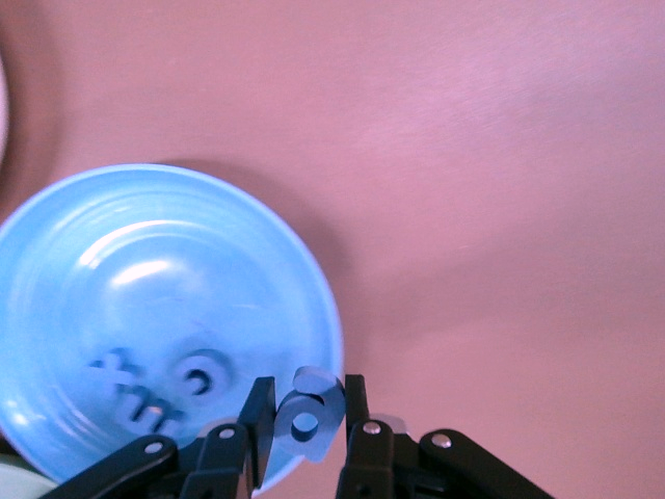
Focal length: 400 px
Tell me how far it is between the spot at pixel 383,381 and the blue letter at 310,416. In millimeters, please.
Approx. 101 millimeters
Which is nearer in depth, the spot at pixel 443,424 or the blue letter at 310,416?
The blue letter at 310,416
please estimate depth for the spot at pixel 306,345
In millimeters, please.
Approx. 226 millimeters
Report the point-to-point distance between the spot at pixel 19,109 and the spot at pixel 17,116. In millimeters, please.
Approx. 4 millimeters
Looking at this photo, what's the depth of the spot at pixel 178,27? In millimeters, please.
Approx. 211 millimeters
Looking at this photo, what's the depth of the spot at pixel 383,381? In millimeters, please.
Approx. 244 millimeters
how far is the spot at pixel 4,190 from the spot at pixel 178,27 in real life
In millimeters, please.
Approx. 135 millimeters
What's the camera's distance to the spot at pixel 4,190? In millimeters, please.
Approx. 226 millimeters
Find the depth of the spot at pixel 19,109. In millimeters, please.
Approx. 218 millimeters
